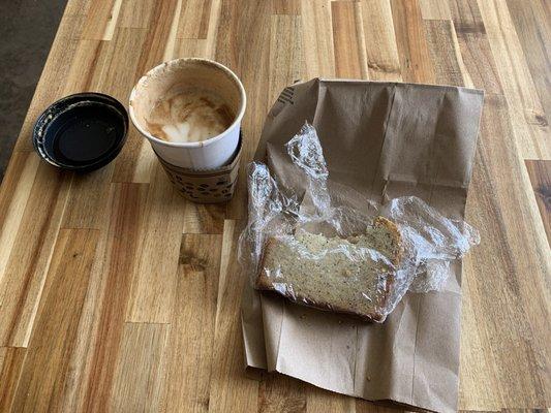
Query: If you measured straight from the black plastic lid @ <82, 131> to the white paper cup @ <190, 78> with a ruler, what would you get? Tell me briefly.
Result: approx 11.6 cm
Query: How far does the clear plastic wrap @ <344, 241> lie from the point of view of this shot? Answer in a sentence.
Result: Its depth is about 58.9 cm.
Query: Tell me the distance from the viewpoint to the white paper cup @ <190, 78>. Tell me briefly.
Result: 59.1 cm, roughly.
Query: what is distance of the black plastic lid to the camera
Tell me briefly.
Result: 63.1 cm from the camera.
